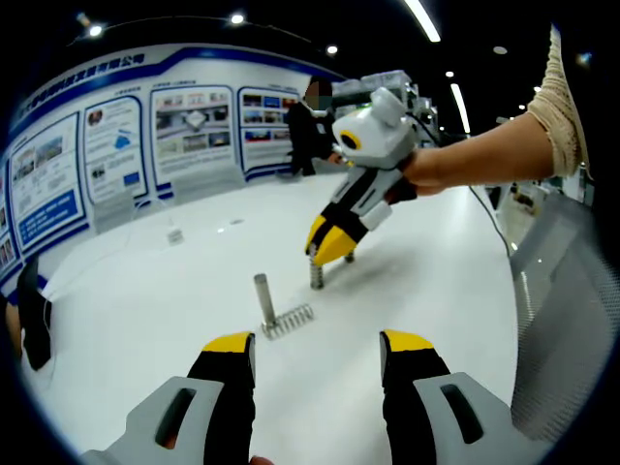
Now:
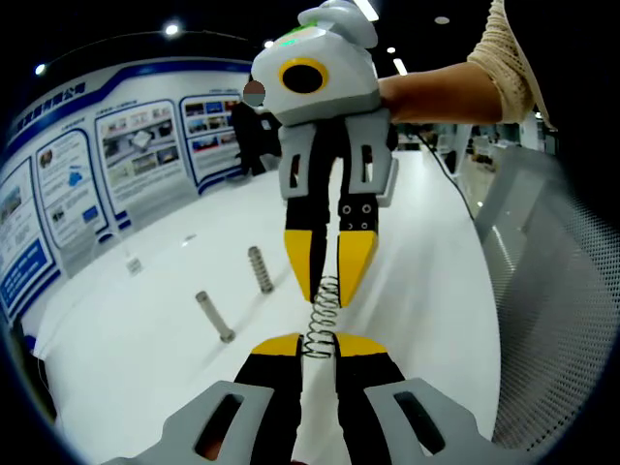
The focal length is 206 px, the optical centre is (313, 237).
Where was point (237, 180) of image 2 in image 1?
[287, 177]
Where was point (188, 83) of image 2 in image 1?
[248, 74]
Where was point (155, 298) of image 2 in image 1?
[195, 271]
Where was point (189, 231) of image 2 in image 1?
[236, 215]
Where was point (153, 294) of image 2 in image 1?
[193, 266]
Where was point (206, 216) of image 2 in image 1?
[254, 205]
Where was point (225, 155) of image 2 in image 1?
[276, 150]
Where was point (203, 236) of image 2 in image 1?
[251, 224]
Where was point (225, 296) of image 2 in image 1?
[271, 283]
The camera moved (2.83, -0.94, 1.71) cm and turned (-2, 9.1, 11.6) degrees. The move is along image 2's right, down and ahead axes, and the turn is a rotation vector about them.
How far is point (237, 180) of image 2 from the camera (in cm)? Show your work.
Same point in image 1: (287, 177)
Lens distortion: small
With the camera's turn undone = (287, 177) rotated by (2, -9.1, -11.6) degrees = (239, 177)
Shift in y = 177 - 180 = -3 px, too small to triangulate
Depth by eye ≈ 102.9 cm
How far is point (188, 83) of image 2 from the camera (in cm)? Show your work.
Same point in image 1: (248, 74)
Lens distortion: too large to triangulate
Depth by eye ≈ 150.8 cm
